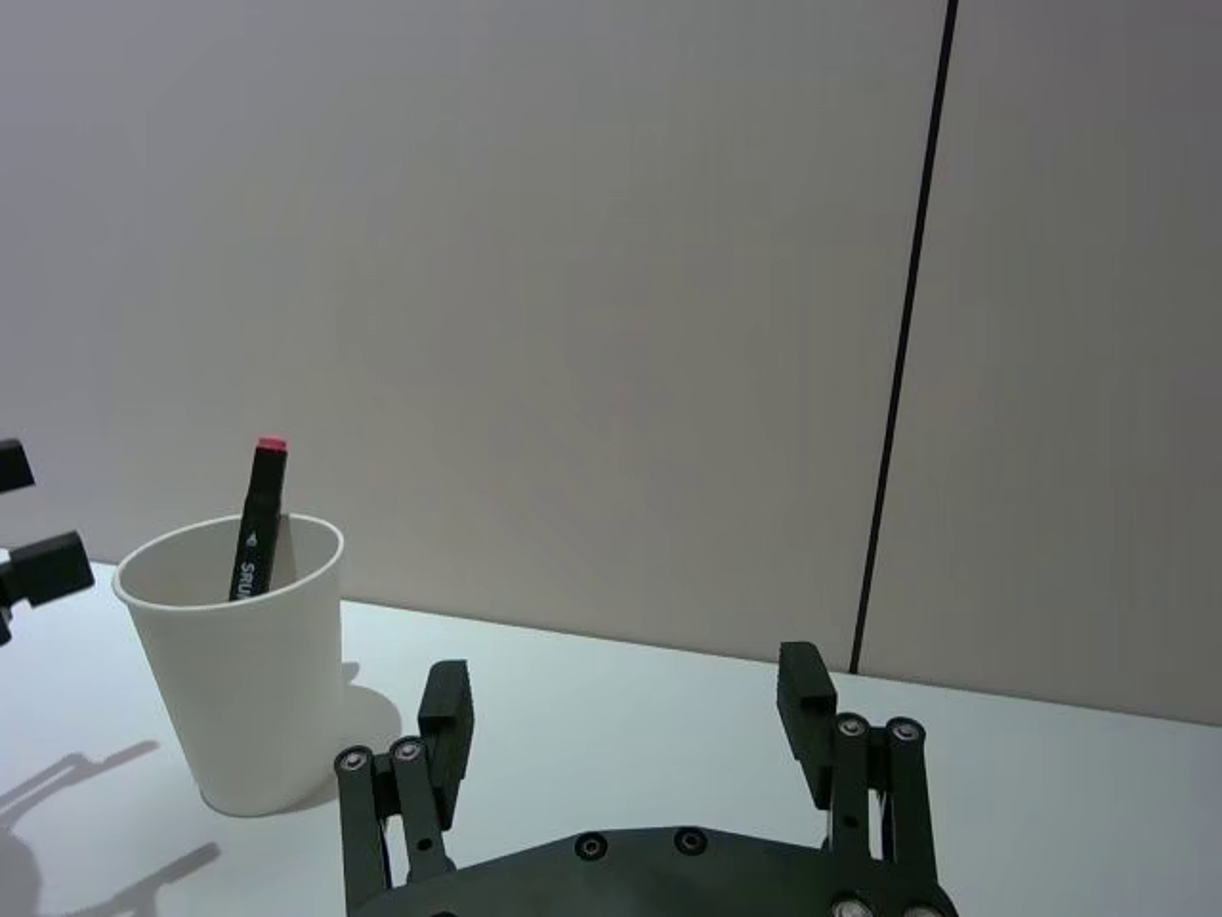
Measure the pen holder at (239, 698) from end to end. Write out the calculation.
Actual size ≈ 13.2 cm
Opposite edges: (228, 516), (228, 812)
Size in pixels = 812 − 516 = 296 px
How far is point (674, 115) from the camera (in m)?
0.347
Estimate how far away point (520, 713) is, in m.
0.397
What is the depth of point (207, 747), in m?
0.314
